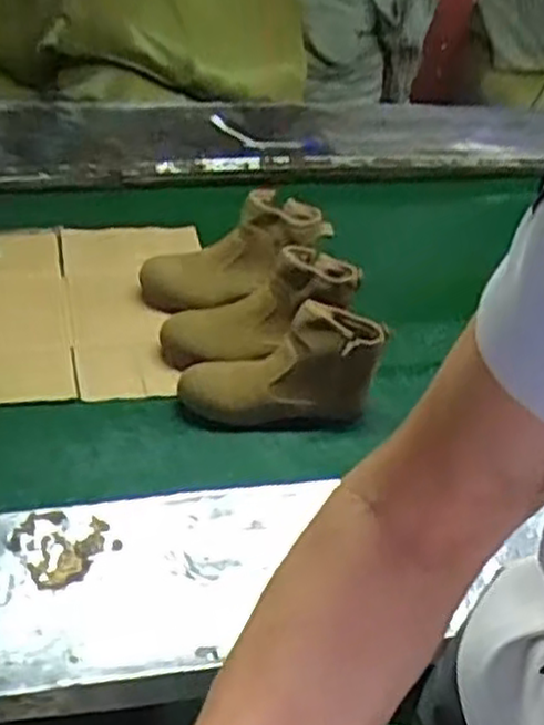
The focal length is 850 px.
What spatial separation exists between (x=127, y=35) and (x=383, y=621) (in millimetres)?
1900

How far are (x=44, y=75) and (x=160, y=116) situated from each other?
0.878m

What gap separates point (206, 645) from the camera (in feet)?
2.735

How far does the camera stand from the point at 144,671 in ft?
2.662

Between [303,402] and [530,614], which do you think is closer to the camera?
[530,614]

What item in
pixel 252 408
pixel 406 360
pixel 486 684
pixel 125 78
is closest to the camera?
pixel 486 684

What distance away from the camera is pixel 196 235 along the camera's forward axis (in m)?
1.517

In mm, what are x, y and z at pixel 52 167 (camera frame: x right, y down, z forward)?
(-377, -326, 1506)

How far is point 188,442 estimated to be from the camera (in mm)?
1130

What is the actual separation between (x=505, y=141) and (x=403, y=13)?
0.914 metres

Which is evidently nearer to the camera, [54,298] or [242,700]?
[242,700]

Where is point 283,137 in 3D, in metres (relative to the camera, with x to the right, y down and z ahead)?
(0.016, -0.398, 1.633)

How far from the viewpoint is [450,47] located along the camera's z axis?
8.611ft

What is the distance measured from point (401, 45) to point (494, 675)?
7.298 ft

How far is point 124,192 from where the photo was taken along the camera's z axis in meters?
1.515

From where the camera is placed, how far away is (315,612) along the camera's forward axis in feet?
1.312

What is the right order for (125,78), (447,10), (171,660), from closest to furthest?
(171,660), (125,78), (447,10)

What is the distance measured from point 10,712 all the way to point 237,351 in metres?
0.588

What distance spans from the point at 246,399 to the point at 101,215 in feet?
1.705

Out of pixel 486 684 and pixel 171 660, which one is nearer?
pixel 486 684

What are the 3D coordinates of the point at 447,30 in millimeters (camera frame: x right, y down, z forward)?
(482, -909, 2602)

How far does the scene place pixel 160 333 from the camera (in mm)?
1237

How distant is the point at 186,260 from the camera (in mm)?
1304
